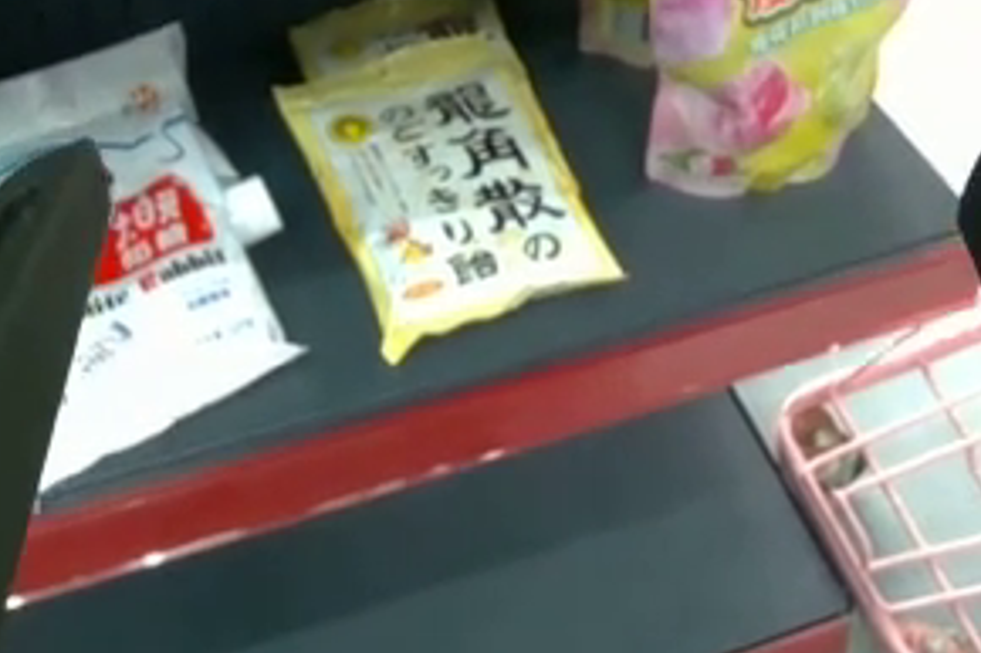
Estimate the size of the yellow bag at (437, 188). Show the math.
True span ≈ 13.0 cm
Endpoints: (338, 230), (554, 140)
Span in the image = √((554 - 338)² + (230 - 140)²) = 234 px
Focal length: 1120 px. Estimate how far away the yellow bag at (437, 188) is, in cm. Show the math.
Depth = focal length · true span / span in the image = 1120 · 13.0 / 234 = 62.2 cm
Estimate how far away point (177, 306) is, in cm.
53.5
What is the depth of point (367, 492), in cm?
55.0
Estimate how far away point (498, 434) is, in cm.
56.3
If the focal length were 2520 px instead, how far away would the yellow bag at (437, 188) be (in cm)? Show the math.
Depth = focal length · true span / span in the image = 2520 · 13.0 / 234 = 140.0 cm
